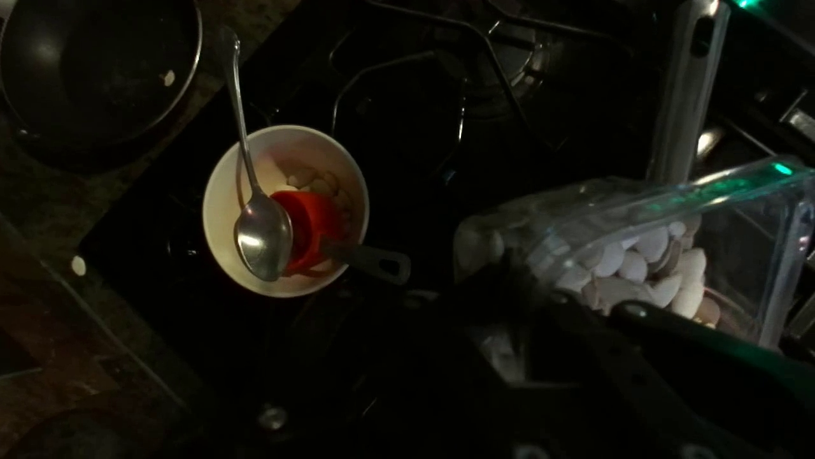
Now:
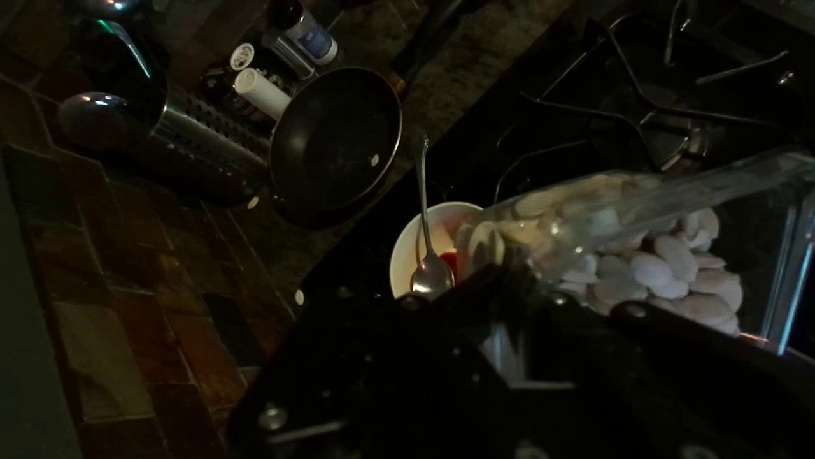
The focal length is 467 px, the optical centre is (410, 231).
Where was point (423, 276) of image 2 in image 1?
[251, 224]
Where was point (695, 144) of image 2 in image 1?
[538, 61]
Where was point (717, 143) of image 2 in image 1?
[557, 59]
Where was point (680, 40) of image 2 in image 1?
out of view
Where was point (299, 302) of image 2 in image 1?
[79, 272]
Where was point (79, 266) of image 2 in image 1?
out of view
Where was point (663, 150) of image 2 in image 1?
[509, 66]
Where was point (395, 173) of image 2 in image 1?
[200, 94]
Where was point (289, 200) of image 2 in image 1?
[43, 134]
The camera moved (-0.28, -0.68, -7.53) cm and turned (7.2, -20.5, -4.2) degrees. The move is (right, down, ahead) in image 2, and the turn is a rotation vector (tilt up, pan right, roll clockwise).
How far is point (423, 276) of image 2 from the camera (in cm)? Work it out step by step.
In image 1: (251, 224)
Lens distortion: small
Corrected for the turn = (251, 224) rotated by (-7.2, 20.5, 4.2) degrees = (422, 277)
Parallax in x = 422 - 423 = -1 px, too small to triangulate
Estimated depth ≈ 40.7 cm
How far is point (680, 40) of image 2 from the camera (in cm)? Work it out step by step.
In image 1: out of view, so can't triangulate
Estimated depth ≈ 45.4 cm
